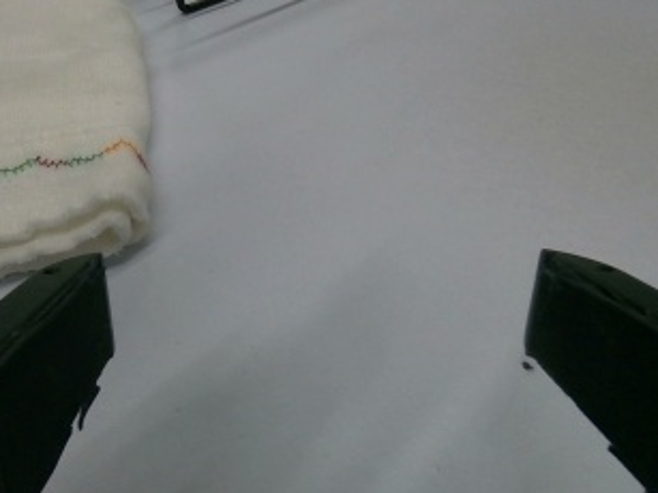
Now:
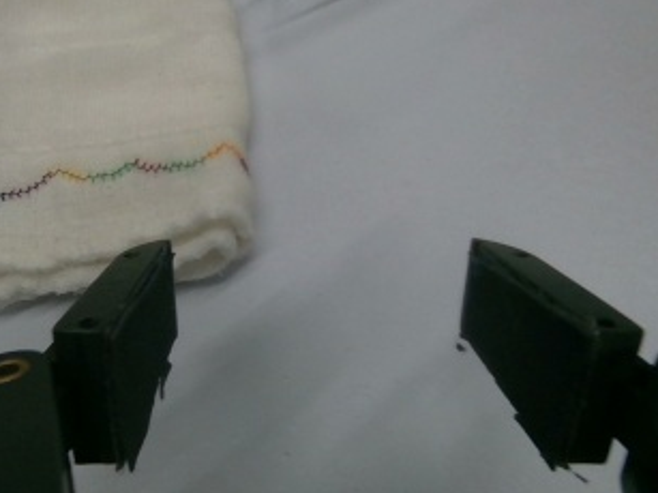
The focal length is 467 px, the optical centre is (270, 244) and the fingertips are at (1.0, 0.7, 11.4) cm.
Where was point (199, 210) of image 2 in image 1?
[94, 194]
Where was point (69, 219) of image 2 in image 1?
out of view
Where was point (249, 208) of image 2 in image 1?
[144, 194]
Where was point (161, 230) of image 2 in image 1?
[59, 213]
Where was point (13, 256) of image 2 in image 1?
out of view
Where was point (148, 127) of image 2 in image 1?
[51, 128]
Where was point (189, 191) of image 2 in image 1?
[87, 181]
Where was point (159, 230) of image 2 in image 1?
[57, 213]
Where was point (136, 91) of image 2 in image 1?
[40, 98]
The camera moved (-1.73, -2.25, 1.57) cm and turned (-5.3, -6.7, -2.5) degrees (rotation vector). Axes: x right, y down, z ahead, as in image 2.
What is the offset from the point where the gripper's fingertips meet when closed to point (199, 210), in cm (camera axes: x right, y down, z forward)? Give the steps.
Match in image 1: (94, 194)
Lens distortion: small
Without the rotation = (94, 194) rotated by (5.3, 6.7, 2.5) degrees = (155, 146)
Shift in y = 146 - 210 = -64 px
Pixels from centre = 146 - 244 = -98 px
Depth = (focal length · move down - pixels from centre · move ahead) / shift = (467 · (-2.25) - (-98) · 1.57) / (-64) = (-1050.75 - (-153.86)) / (-64) = -896.89 / (-64) = 14.0 cm
Right of the camera = (x - centre x) · depth / focal length = (199 - 270) · 14.0 / 467 = -2.1 cm
Down from the camera = (y - centre y) · depth / focal length = (210 - 244) · 14.0 / 467 = -1.0 cm
From the fingertips = (right, down, depth) - fingertips = (-2.1, -1.0, 14.0) - (1.0, 0.7, 11.4) = (-3.1, -1.7, 2.6) cm
Between the fingers? no
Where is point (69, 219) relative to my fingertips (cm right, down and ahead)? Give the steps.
Match in image 1: out of view, so can't triangulate
Estimated depth ≈ 14.8 cm
Right of the camera = (x - centre x) · depth / focal length = (69 - 270) · 14.8 / 467 = -6.4 cm
Down from the camera = (y - centre y) · depth / focal length = (219 - 244) · 14.8 / 467 = -0.8 cm
From the fingertips = (right, down, depth) - fingertips = (-6.4, -0.8, 14.8) - (1.0, 0.7, 11.4) = (-7.4, -1.5, 3.4) cm
Between the fingers? no
